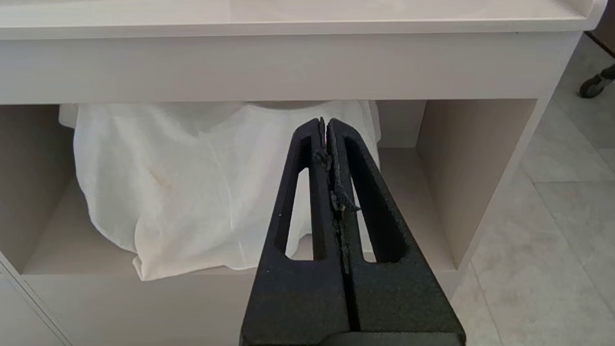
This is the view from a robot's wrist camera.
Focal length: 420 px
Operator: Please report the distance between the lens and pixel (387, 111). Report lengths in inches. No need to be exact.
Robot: 37
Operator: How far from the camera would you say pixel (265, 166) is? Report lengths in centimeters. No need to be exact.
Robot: 68
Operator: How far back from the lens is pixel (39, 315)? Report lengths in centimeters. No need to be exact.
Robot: 86
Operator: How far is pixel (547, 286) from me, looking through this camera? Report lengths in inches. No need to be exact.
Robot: 49
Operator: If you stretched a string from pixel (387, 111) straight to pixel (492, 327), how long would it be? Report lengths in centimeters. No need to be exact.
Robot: 66
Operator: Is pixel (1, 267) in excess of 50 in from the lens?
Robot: No
